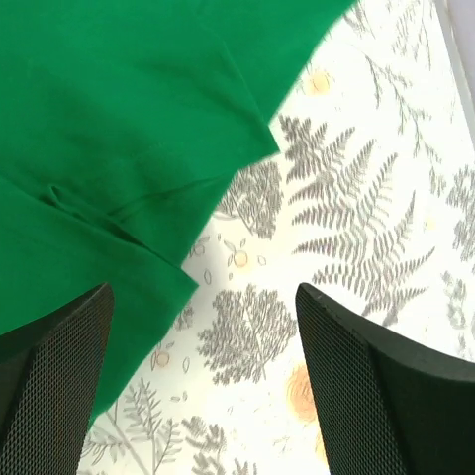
**Q: how far are the fingertips from the cloth at (x=36, y=182) (centimeters)? Roughly is fine. Just the number.**
10

